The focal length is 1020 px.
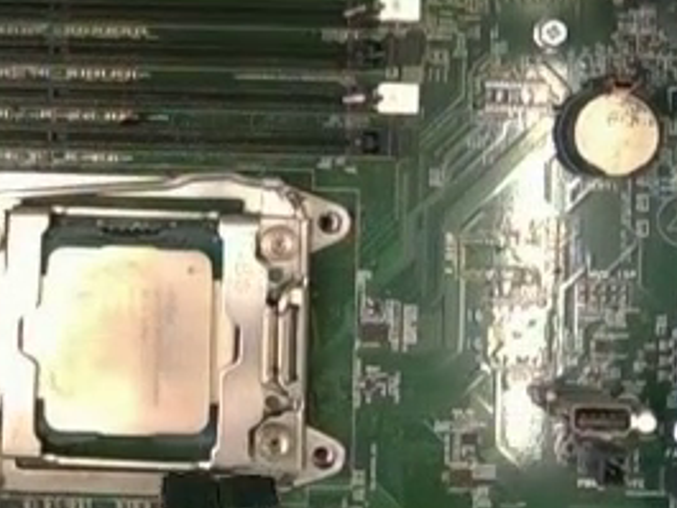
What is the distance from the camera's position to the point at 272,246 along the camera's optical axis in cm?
23.9

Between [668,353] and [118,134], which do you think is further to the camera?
[668,353]

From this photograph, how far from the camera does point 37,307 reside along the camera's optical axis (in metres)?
0.23

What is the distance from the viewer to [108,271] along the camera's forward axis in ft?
0.76

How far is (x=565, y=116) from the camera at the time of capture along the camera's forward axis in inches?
9.99

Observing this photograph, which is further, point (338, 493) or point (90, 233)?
point (338, 493)

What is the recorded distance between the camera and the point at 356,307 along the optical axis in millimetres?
250

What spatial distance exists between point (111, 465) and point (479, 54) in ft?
0.43

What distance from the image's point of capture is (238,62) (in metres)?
0.24

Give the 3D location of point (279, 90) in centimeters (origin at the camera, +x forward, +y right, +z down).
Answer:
(24.0, -1.4, -3.9)

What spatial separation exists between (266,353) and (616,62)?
10.9 cm

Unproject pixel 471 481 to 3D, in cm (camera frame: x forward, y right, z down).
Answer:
(25.9, 3.0, 5.3)

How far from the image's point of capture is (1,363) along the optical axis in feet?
0.76

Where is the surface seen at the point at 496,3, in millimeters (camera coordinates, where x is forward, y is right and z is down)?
(249, 38, -60)

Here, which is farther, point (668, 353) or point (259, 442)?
point (668, 353)

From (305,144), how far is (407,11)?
39mm

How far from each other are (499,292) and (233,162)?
71 millimetres

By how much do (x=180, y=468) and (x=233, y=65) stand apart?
9.5 centimetres

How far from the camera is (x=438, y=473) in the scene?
0.844ft

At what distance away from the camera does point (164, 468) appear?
0.783ft

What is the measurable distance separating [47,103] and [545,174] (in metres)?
0.12
